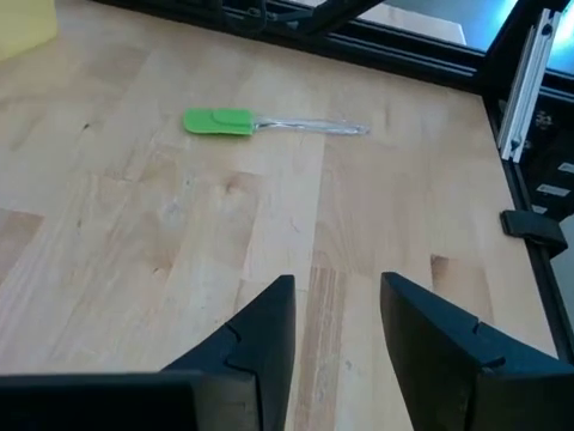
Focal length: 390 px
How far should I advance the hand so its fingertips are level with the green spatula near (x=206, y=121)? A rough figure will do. About 255mm.
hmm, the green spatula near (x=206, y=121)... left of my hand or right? Left.
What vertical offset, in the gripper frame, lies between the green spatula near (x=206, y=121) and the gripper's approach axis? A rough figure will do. Up: 20mm.
